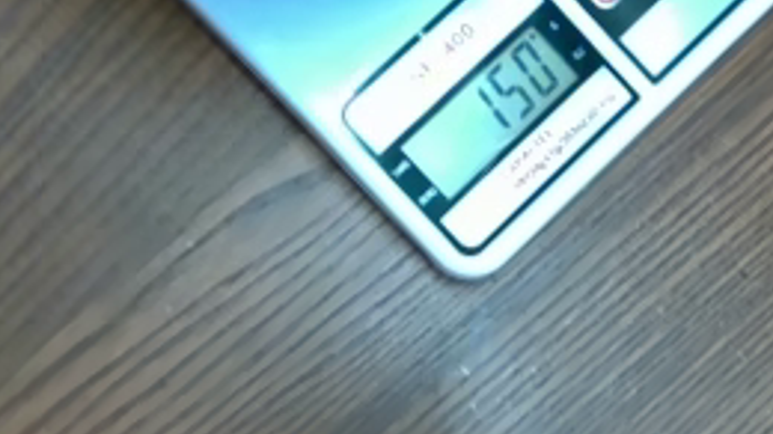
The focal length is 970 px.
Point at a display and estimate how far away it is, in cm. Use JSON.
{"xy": [524, 78], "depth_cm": 27.0}
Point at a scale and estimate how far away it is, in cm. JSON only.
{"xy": [486, 22], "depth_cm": 26.9}
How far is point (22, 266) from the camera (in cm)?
27.7
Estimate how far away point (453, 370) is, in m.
0.279
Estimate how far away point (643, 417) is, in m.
0.279
